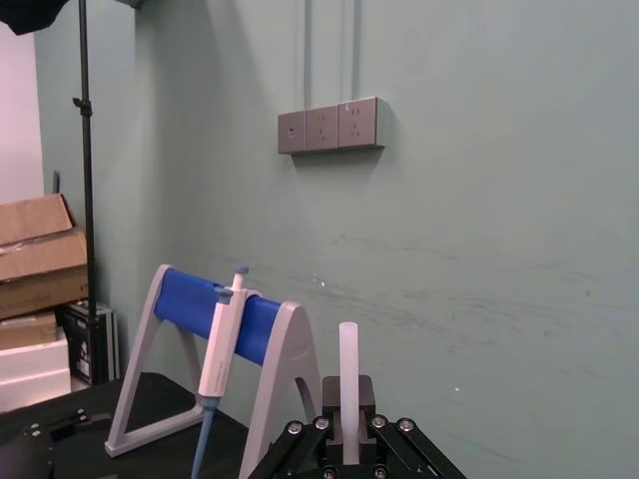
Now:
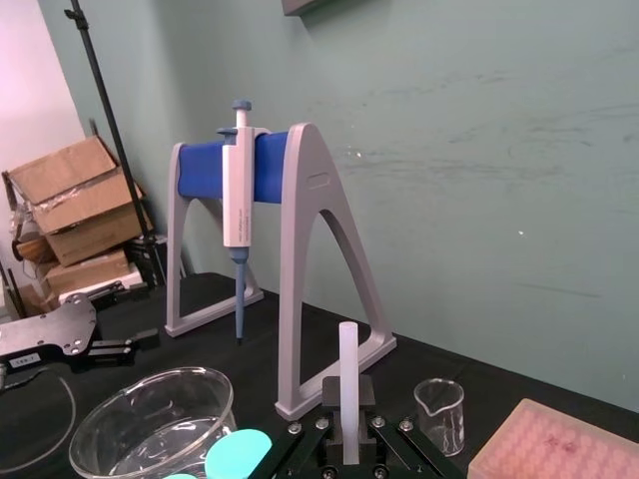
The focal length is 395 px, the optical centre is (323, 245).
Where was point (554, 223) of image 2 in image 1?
[485, 388]
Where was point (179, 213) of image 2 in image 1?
[150, 330]
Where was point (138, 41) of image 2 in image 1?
[130, 122]
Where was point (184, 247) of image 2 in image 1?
[123, 321]
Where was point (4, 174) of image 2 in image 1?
out of view
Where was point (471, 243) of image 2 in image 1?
[413, 389]
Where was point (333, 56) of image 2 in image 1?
[315, 196]
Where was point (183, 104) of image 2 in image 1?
[160, 189]
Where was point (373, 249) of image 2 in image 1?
[322, 373]
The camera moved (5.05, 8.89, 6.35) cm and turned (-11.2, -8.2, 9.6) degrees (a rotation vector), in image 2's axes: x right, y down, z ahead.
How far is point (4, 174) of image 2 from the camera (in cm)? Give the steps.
In image 1: out of view, so can't triangulate
Depth by eye ≈ 148.9 cm
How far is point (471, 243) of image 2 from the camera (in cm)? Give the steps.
In image 1: (413, 389)
Lens distortion: small
Without the rotation = (413, 389) rotated by (11.2, 8.2, -9.6) degrees = (486, 290)
Disparity in y = 290 − 243 = 47 px
Pixels from centre = 290 − 245 = 45 px
Depth = (focal length × move down − pixels from centre × move ahead) / disparity = (395 × 8.89 − 45 × 6.35) / 47 = (3511.55 − 285.75) / 47 = 3225.8 / 47 = 68.6 cm
